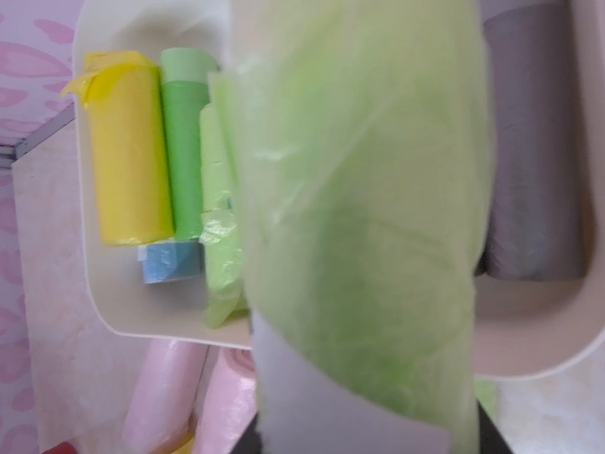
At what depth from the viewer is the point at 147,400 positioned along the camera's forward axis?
33.5cm

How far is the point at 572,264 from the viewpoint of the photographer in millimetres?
132

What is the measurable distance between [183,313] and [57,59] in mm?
331

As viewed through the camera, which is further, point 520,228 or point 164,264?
point 164,264

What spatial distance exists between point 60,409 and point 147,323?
1.239 ft

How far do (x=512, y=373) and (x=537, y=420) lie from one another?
0.096 m

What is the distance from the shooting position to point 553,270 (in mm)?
135

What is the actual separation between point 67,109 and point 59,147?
0.056 metres

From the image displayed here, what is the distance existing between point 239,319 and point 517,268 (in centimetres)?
18.3

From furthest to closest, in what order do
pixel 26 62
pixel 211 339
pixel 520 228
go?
pixel 26 62, pixel 211 339, pixel 520 228

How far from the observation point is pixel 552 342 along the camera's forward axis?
0.412 feet

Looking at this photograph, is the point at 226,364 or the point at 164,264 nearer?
the point at 226,364

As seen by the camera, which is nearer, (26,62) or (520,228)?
(520,228)

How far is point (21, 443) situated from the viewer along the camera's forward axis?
2.152ft

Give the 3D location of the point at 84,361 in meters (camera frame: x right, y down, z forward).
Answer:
(-0.272, 0.160, 0.505)

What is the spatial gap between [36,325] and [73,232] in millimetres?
175

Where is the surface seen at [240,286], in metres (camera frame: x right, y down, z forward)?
(-0.040, 0.038, 0.253)

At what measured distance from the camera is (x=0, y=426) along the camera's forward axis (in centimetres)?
64.1

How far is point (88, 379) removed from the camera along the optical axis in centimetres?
50.2

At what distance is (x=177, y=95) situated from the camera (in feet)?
0.944

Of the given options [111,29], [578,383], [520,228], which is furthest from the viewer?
[111,29]

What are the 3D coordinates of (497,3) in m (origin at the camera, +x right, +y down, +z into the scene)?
(0.094, -0.100, 0.144)

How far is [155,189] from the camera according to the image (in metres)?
0.280
